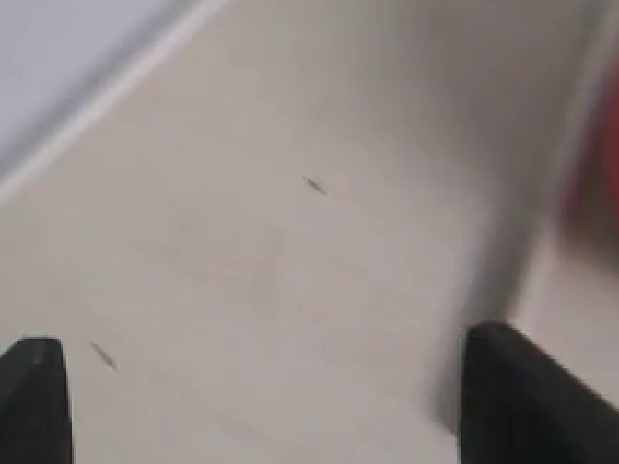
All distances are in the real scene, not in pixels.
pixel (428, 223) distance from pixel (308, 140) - 58 millimeters
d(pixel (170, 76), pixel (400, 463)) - 177 millimeters
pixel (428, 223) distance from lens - 355 millimeters
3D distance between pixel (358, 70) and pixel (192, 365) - 135 millimeters
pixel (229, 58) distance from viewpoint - 374 millimeters
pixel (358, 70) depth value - 368 millimeters
